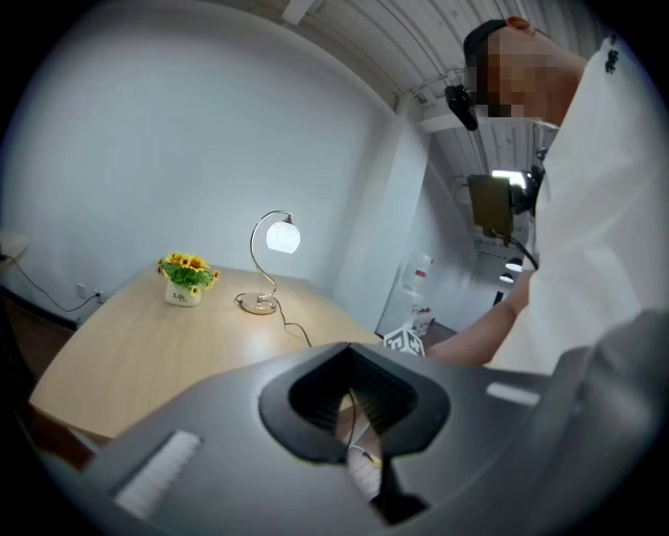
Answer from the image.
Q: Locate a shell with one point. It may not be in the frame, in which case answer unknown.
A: unknown
Q: Estimate, in the real 3D scene, the distance from pixel (384,220) to pixel (317,137). Answer in centimetres.
A: Approx. 82.3 cm.
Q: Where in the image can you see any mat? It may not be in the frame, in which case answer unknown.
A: unknown
Q: Find any table and give the pixel. It may not be in the frame, in which case answer unknown.
A: (324,327)
